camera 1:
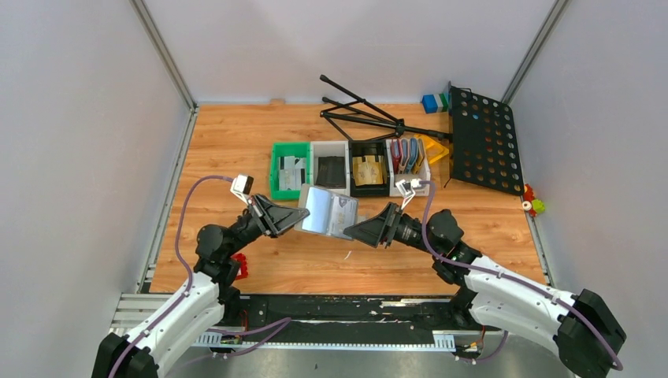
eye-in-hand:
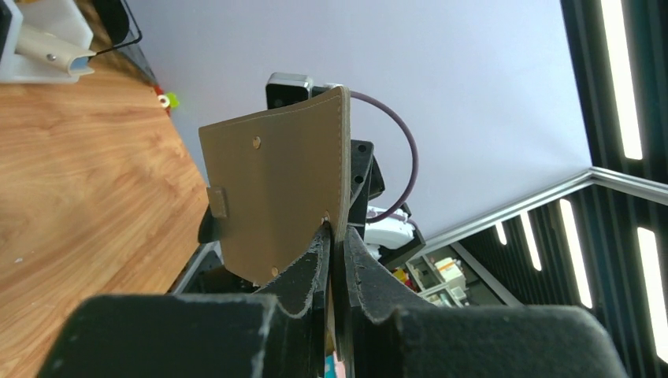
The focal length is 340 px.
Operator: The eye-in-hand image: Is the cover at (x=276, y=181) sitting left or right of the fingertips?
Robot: The answer is left.
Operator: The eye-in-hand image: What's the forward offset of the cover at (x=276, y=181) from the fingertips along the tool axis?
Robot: Around 2.9 centimetres forward.
